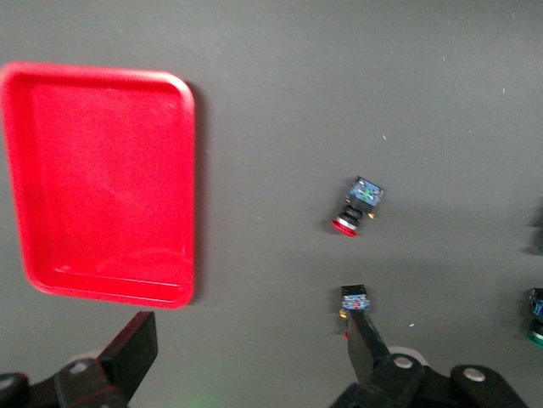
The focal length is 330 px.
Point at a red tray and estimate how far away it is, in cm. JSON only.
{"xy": [100, 138], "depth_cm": 46.3}
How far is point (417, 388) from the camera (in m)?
0.095
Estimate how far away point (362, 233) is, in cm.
46.4
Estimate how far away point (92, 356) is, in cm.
56.6
